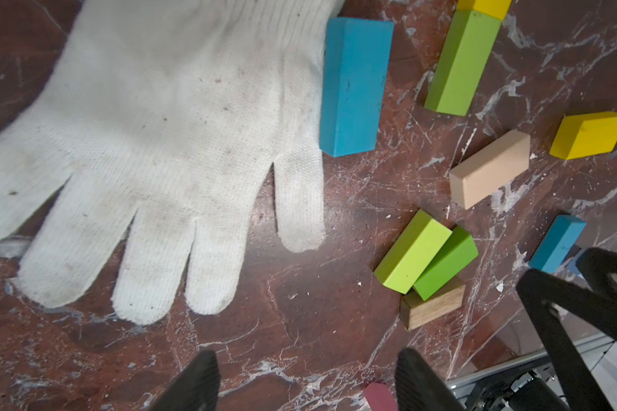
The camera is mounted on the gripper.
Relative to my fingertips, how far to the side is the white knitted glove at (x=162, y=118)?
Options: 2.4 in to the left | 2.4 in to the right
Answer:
2.4 in to the left
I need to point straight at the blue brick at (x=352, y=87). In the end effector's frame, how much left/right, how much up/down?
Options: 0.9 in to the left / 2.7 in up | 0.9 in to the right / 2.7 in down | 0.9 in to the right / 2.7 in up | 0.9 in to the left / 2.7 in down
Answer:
0.9 in to the right / 2.7 in up
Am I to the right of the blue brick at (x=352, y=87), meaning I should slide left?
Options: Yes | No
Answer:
No
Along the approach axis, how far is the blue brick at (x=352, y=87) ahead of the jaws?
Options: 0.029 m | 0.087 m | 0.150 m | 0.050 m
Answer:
0.087 m
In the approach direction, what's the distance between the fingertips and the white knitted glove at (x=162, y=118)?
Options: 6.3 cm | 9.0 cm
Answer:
6.3 cm
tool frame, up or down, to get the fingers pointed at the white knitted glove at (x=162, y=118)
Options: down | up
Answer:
up
